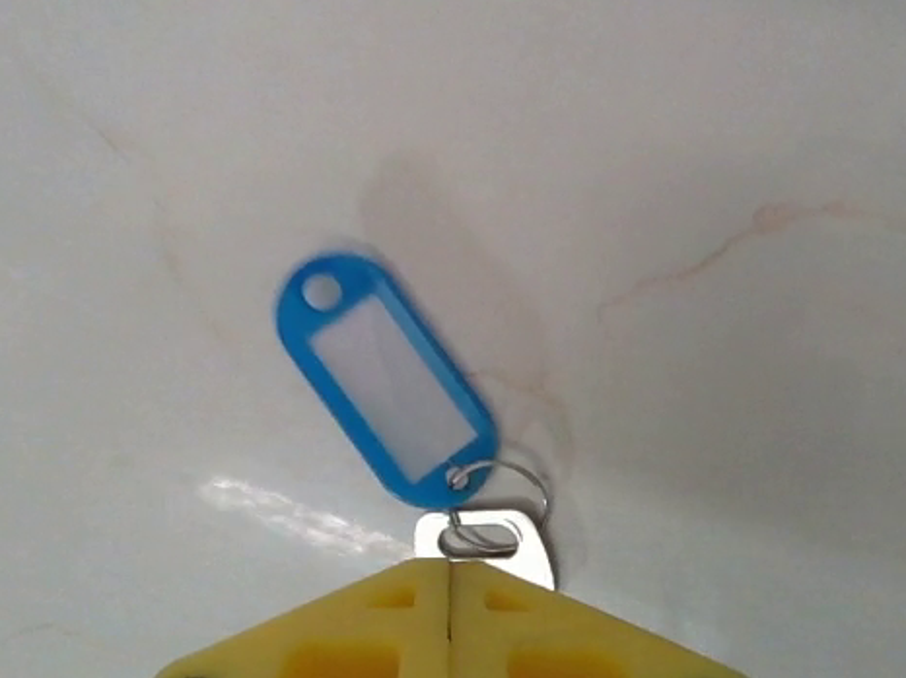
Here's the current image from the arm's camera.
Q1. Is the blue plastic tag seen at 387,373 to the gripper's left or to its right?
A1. Left

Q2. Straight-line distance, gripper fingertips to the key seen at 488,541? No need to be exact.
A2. 4cm

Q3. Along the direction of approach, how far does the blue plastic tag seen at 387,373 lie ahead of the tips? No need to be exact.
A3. 5cm

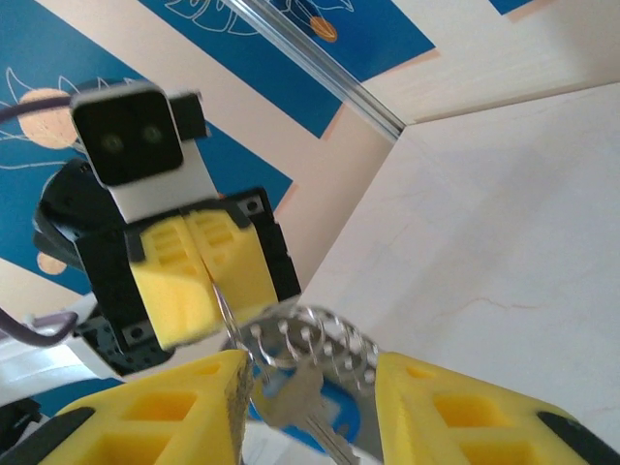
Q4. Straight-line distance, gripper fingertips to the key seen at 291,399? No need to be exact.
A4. 5cm

